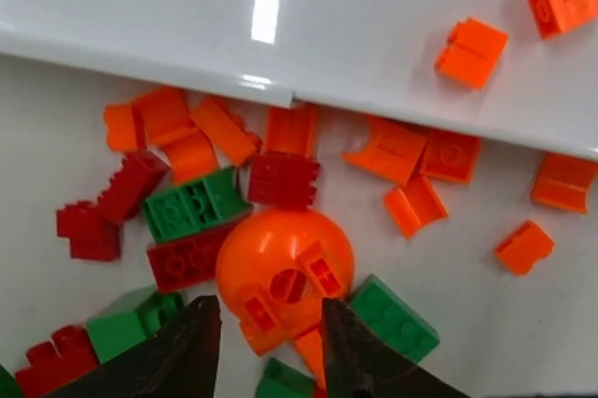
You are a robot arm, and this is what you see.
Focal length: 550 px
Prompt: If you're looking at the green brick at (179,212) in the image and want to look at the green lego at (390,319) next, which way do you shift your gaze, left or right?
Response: right

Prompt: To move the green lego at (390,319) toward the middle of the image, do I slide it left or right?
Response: left

